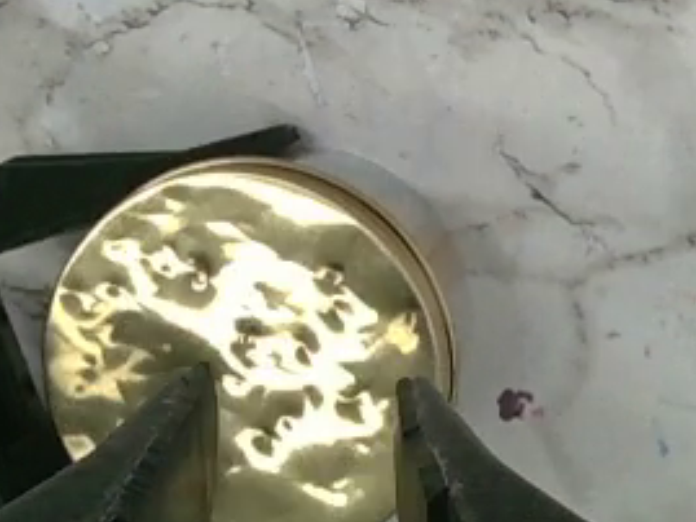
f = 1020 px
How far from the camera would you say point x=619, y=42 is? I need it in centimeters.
Around 23.6 centimeters.
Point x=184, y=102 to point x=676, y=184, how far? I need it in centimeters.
Around 12.4 centimeters.
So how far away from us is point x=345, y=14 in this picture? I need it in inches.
Around 9.8 inches.
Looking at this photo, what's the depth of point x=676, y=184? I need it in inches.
Around 9.4 inches.
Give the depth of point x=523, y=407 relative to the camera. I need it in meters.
Around 0.256 meters.
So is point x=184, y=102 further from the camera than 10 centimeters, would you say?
Yes.
